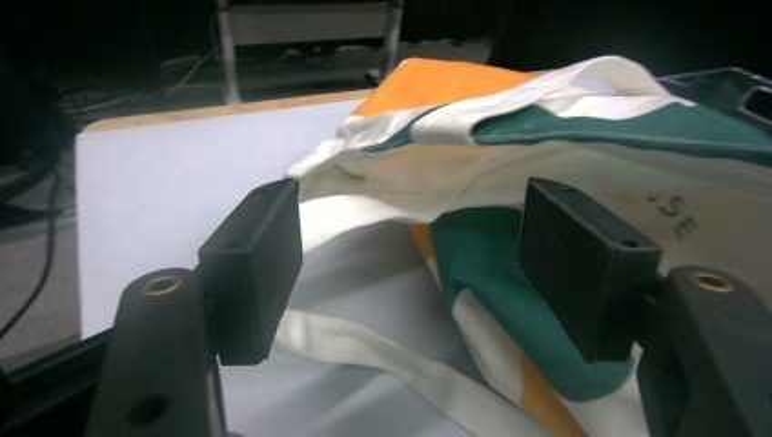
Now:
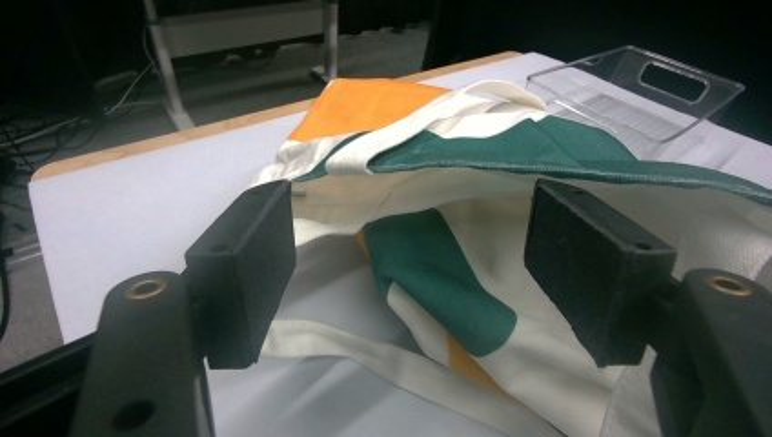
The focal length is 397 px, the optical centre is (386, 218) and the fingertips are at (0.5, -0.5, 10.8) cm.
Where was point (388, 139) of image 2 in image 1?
[493, 106]
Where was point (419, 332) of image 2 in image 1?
[489, 355]
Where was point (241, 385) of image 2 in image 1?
[264, 385]
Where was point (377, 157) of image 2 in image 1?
[481, 125]
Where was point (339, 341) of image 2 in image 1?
[383, 351]
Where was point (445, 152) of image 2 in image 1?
[569, 128]
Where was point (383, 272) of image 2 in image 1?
[454, 275]
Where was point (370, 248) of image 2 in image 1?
[437, 246]
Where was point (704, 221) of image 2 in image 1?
out of view
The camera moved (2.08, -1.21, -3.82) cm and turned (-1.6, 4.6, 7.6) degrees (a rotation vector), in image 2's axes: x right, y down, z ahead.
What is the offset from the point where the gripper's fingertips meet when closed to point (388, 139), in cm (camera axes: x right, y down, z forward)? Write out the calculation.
Same point in image 1: (493, 106)
Lens distortion: small
With the camera's turn undone = (493, 106) rotated by (1.6, -4.6, -7.6) degrees = (444, 85)
Parallax in x = 444 - 388 = 56 px
Pixels from centre = 444 - 386 = 58 px
Depth = (focal length × move right - pixels from centre × move ahead) / parallax = (397 × 2.08 - 58 × (-3.82)) / 56 = (825.76 - (-221.56)) / 56 = 1047.32 / 56 = 18.7 cm
Right of the camera = (x - centre x) × depth / focal length = (388 - 386) × 18.7 / 397 = 0.1 cm
Down from the camera = (y - centre y) × depth / focal length = (139 - 218) × 18.7 / 397 = -3.7 cm
Offset = (right, down, depth) - fingertips = (0.1, -3.7, 18.7) - (0.5, -0.5, 10.8) = (-0.4, -3.2, 7.9) cm
Would the fingertips close on that exact spot? no
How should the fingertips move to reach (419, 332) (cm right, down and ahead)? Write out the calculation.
Same point in image 1: (489, 355)
Lens distortion: small
With the camera's turn undone = (489, 355) rotated by (1.6, -4.6, -7.6) degrees = (471, 328)
Parallax in x = 471 - 419 = 52 px
Pixels from centre = 471 - 386 = 85 px
Depth = (focal length × move right - pixels from centre × move ahead) / parallax = (397 × 2.08 - 85 × (-3.82)) / 52 = (825.76 - (-324.7)) / 52 = 1150.46 / 52 = 22.1 cm
Right of the camera = (x - centre x) × depth / focal length = (419 - 386) × 22.1 / 397 = 1.8 cm
Down from the camera = (y - centre y) × depth / focal length = (332 - 218) × 22.1 / 397 = 6.3 cm
Offset = (right, down, depth) - fingertips = (1.8, 6.3, 22.1) - (0.5, -0.5, 10.8) = (1.3, 6.8, 11.3) cm
Would the fingertips close on that exact spot? no
